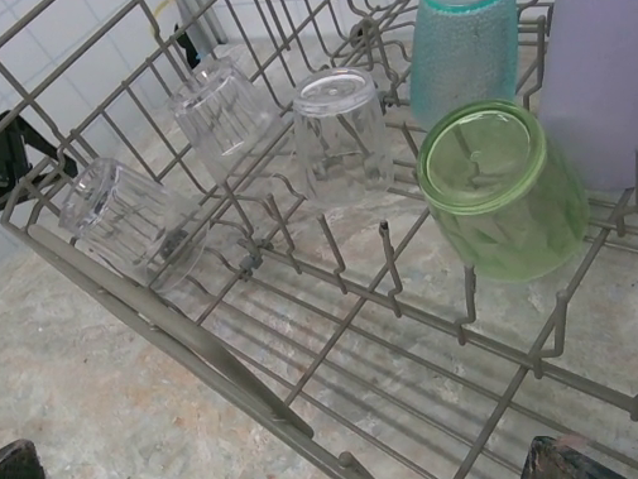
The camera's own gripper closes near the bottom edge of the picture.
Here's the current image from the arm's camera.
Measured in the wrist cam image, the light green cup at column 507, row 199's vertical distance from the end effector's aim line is 0.006 m up.
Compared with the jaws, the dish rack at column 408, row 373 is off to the right.
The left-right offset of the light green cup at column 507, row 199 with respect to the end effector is 0.110 m right.
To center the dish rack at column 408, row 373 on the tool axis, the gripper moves 0.086 m right and 0.123 m down.
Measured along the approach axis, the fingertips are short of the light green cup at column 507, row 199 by 0.163 m.
